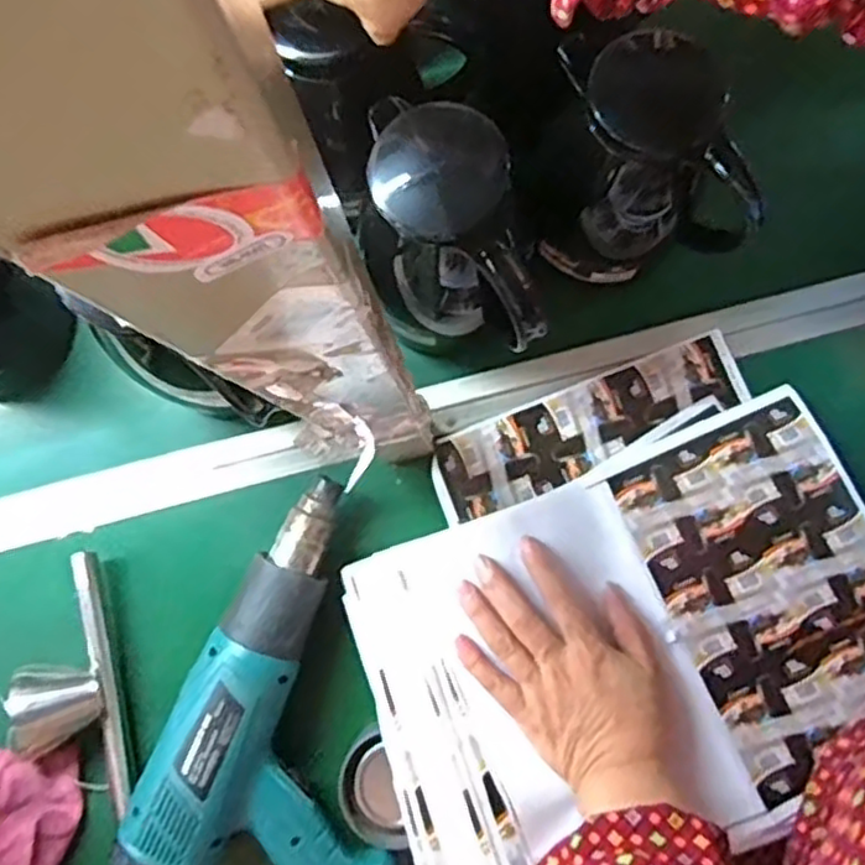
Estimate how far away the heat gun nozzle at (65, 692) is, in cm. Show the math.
Opposite edges: (73, 553), (120, 820)
Actual span ≈ 19.6 cm
Apparent span = sqrt((120 - 73)^2 + (820 - 553)^2) = 271 px
Focal length ≈ 760 px
Depth = focal length * actual span / apparent span = 760 * 19.6 / 271 = 55.0 cm
